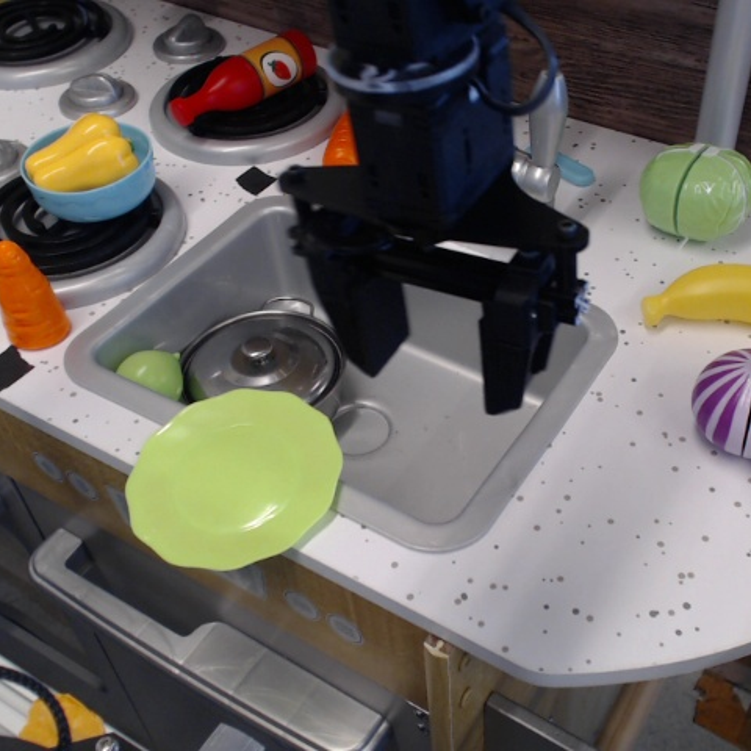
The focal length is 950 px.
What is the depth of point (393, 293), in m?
0.324
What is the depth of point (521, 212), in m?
0.268
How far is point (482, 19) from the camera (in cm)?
23.6
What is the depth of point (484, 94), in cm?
26.4
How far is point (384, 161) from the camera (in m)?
0.260
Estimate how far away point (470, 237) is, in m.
0.264
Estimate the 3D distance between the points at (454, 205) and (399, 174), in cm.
1.7
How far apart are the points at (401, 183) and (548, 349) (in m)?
0.075
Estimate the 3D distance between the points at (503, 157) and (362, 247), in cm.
5.2
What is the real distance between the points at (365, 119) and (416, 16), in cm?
3.6
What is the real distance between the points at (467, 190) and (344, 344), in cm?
7.6
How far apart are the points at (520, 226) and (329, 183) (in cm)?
6.5
